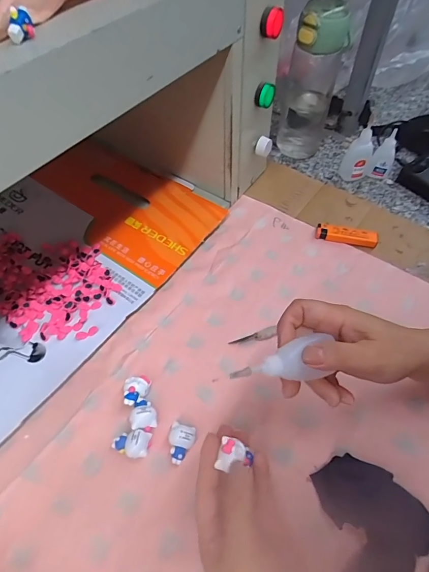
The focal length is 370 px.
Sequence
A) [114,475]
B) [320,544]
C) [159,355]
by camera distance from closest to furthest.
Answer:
1. [320,544]
2. [114,475]
3. [159,355]

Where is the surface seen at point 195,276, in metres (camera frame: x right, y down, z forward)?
(-0.024, -0.012, 0.475)

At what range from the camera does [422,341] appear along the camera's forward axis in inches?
11.90

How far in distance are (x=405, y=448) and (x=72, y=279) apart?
40.5 cm

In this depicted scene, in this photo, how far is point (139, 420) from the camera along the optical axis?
35.1cm

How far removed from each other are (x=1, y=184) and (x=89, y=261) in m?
0.235

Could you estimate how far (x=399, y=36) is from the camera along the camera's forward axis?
0.634m

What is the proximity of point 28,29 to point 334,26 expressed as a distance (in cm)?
38.9

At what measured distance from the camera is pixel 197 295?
1.510 ft

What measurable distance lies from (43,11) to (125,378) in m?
0.323

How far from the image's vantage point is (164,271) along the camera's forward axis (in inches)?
18.26

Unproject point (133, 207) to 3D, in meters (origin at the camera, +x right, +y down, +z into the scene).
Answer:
(-0.114, -0.112, 0.521)

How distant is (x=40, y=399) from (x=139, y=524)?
0.153 meters

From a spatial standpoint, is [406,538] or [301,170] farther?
[301,170]

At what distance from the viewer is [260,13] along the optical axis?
0.381m

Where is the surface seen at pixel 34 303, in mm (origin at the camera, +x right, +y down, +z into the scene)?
(-211, 20, 433)

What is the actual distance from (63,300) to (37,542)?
234 mm

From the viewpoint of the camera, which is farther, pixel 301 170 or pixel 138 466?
pixel 301 170

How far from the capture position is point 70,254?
474 millimetres

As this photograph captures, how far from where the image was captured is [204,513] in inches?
10.72

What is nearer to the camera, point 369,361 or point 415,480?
point 369,361

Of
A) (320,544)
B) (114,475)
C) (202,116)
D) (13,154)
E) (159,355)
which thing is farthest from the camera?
(202,116)

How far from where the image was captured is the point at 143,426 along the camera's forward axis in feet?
1.156
